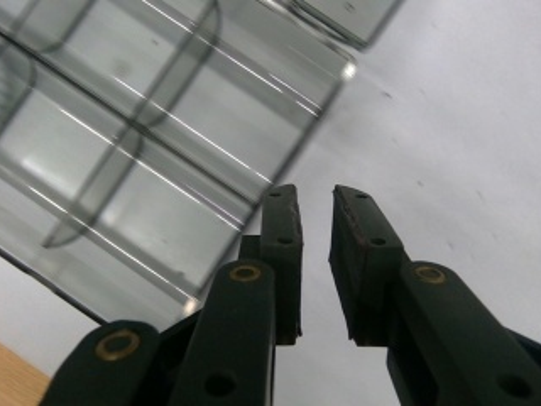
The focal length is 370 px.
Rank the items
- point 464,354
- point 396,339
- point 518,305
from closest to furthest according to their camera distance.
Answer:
1. point 464,354
2. point 396,339
3. point 518,305

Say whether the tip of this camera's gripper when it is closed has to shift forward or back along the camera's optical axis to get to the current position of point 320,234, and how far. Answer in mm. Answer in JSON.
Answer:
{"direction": "forward", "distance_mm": 55}

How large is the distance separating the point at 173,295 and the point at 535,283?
0.544 feet

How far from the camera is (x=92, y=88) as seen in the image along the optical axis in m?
0.169

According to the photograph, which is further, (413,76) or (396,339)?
(413,76)

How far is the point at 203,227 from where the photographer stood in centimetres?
16.8

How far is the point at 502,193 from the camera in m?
0.165

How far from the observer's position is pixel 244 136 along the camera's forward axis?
0.168 m

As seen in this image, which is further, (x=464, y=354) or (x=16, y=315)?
(x=16, y=315)

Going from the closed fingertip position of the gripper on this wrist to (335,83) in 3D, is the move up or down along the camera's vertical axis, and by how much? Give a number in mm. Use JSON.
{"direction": "up", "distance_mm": 61}

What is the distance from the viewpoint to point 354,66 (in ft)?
0.551

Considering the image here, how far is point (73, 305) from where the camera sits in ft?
0.553

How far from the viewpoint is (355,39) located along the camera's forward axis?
16.8 cm

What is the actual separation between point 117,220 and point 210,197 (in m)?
0.043

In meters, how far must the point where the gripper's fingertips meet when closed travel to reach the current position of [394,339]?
0.047

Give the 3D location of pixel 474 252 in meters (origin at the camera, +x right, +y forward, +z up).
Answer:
(0.094, 0.165, -0.023)

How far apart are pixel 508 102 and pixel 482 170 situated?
0.034 m

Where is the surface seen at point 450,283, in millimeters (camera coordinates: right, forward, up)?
(33, 66, -15)

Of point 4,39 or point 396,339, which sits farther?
point 4,39

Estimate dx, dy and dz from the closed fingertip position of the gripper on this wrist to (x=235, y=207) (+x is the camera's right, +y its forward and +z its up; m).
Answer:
(-0.028, 0.055, 0.005)

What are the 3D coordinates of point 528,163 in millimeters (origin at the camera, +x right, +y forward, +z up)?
(120, 166, 18)

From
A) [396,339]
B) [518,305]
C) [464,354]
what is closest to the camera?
[464,354]

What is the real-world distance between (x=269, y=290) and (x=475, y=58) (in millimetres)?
162

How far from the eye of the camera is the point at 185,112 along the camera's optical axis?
6.65 inches

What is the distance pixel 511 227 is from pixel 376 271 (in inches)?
5.07

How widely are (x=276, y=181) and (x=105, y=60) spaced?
9.6 centimetres

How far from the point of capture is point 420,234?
166mm
